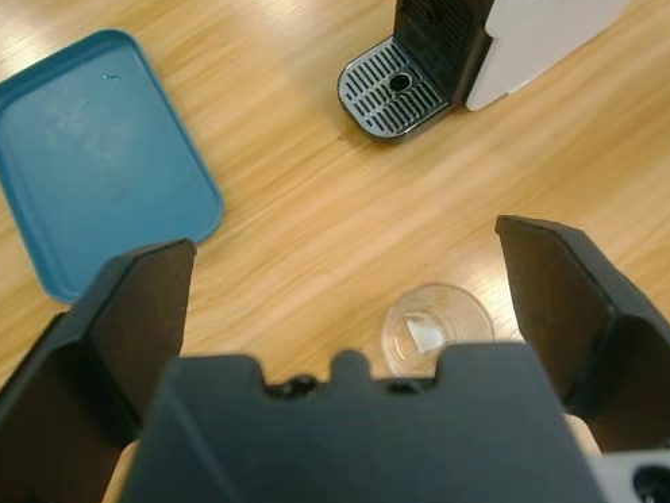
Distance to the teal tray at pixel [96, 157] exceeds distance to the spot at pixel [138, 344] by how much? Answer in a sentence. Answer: Depth-wise, the teal tray at pixel [96, 157] exceeds the spot at pixel [138, 344] by 29.5 cm.
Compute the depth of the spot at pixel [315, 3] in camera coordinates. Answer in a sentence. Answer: Measured from the camera, the spot at pixel [315, 3] is 40.9 cm away.
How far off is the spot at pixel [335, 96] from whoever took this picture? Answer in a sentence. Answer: The camera is separated from the spot at pixel [335, 96] by 38.6 cm.
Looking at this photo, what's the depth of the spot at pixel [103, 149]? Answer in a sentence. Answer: In this image, the depth of the spot at pixel [103, 149] is roughly 38.4 cm.
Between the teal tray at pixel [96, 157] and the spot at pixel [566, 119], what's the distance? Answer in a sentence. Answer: The teal tray at pixel [96, 157] and the spot at pixel [566, 119] sit about 43.6 cm from each other.
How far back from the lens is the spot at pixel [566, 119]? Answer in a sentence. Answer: Measured from the camera, the spot at pixel [566, 119] is 36.7 cm away.
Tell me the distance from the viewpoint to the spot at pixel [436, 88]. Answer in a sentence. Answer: Relative to the camera, the spot at pixel [436, 88] sits at a depth of 35.2 cm.
